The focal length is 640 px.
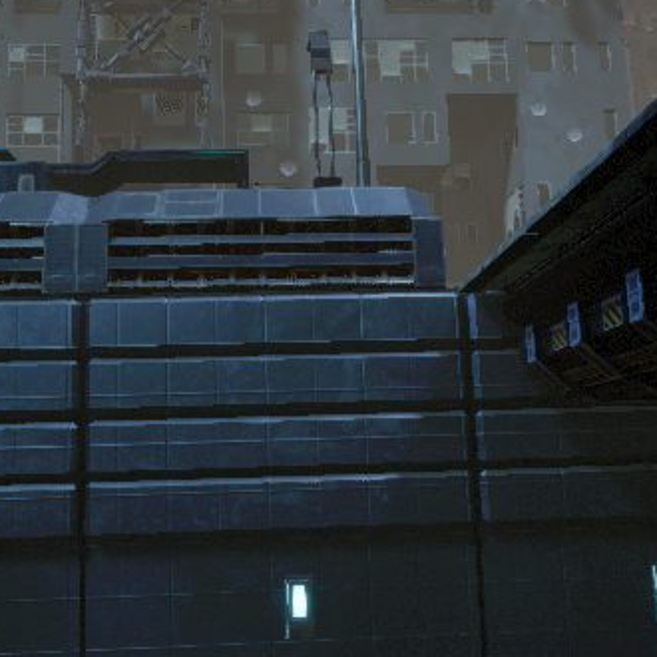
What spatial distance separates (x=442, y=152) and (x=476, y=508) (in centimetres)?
1954

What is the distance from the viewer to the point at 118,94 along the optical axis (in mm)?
25760

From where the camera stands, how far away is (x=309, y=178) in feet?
84.9

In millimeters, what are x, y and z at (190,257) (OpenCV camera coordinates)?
(-2268, -1111, 10371)

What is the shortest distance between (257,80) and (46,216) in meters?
18.1

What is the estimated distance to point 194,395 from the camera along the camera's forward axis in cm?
956

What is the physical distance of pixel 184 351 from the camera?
9775 millimetres

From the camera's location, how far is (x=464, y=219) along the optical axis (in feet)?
102

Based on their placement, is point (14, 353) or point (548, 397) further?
point (548, 397)

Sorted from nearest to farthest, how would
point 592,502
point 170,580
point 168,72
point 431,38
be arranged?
point 170,580, point 592,502, point 168,72, point 431,38

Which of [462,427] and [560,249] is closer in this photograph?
[560,249]

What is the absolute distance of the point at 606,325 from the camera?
7688mm

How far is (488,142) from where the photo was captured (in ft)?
102

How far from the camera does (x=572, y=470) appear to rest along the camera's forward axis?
990 centimetres

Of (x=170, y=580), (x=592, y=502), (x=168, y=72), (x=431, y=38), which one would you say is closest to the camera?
(x=170, y=580)

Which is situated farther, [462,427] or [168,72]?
[168,72]

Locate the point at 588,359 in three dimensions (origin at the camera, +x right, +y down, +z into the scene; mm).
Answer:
(3246, 424, 8215)

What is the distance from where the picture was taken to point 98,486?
914cm

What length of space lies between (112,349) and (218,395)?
1.78 meters

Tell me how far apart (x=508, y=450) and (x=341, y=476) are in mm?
2612

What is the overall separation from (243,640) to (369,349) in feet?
15.8

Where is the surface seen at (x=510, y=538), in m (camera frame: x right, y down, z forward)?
(2.80, 3.28, 9.77)

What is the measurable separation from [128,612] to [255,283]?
17.8 feet
